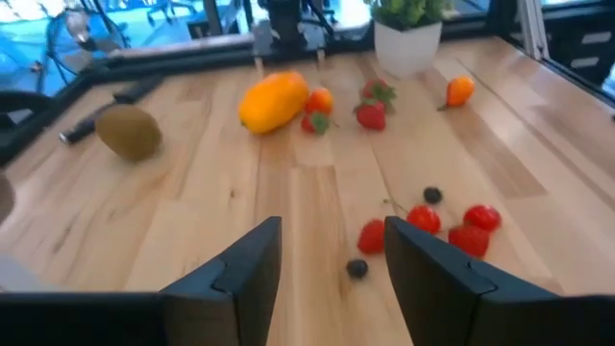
Q1. How much more must the gripper move forward for its fingers to be level with the small dark round berry at (357, 267), in centimetres? Tell me briefly.
A1. About 8.7 centimetres along the axis.

Q2. What's the lateral misalignment of the small dark round berry at (357, 267) relative to the jaws, in centimetres? Tell me briefly.
A2. My estimate is 2.3 centimetres to the right.

